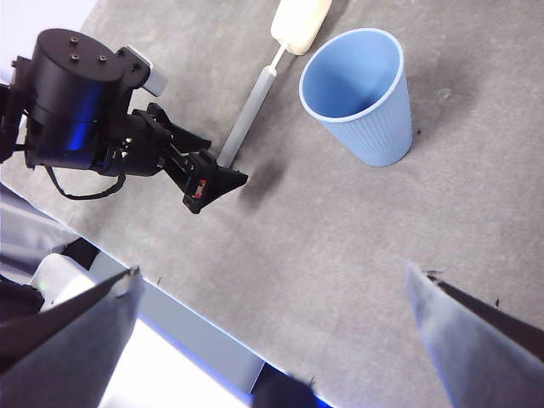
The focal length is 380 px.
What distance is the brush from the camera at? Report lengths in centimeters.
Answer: Approximately 47.1 centimetres.
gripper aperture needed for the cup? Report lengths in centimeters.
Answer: Something like 8.0 centimetres.
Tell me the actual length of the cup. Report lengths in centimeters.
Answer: Looks like 11.3 centimetres.
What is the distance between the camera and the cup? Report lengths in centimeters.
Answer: 36.4 centimetres, roughly.
